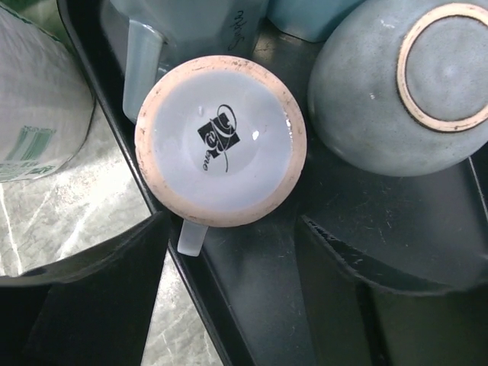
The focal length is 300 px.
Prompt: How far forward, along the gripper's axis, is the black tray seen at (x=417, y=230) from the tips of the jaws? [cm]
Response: 3.8

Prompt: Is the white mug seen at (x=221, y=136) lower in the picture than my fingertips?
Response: No.

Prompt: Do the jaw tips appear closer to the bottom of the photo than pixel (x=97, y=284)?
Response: No.

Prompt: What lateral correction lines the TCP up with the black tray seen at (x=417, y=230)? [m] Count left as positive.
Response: -0.139

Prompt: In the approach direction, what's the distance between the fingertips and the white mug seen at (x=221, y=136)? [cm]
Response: 1.2

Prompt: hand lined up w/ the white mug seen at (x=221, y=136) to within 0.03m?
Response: No.

